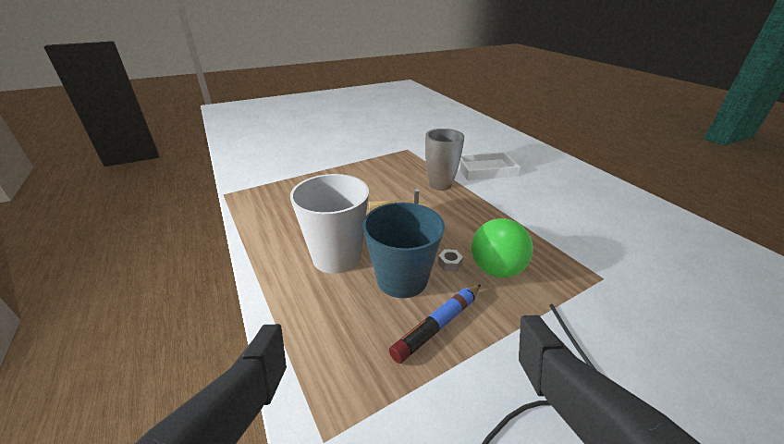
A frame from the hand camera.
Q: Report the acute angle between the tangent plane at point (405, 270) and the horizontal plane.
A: Approx. 81°
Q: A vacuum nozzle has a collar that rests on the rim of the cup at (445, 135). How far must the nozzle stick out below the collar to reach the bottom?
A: Approx. 86mm
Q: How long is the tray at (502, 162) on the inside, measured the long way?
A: Approx. 85mm
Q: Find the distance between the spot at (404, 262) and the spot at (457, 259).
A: Approx. 102mm
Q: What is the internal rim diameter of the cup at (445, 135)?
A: Approx. 52mm
